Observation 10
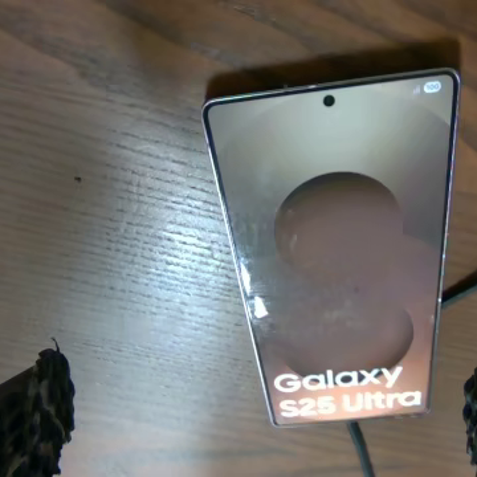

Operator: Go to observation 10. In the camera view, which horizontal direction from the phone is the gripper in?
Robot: Left.
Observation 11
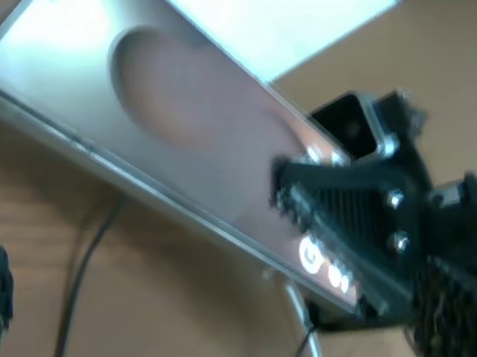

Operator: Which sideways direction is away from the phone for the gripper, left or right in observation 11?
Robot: Right.
